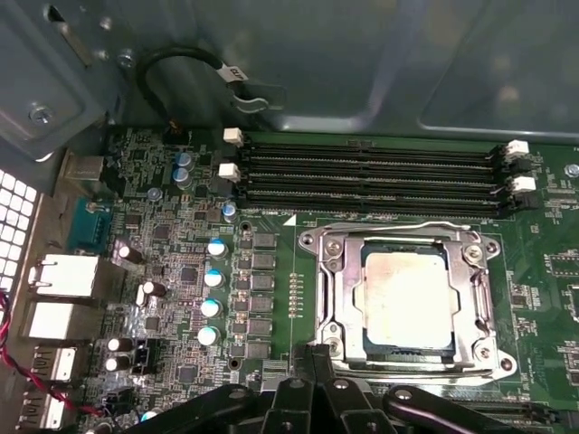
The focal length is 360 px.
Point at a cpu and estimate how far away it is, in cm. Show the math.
Position in the image: (406, 301)
Endpoints: (355, 300), (450, 300)
Apparent size = 450 - 355 = 95 px
Real size ≈ 4.5 cm
Distance = focal length · real size / apparent size = 360 · 4.5 / 95 = 17.1 cm
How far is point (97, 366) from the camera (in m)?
0.16
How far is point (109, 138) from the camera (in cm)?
20.0
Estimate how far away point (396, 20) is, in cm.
13.3
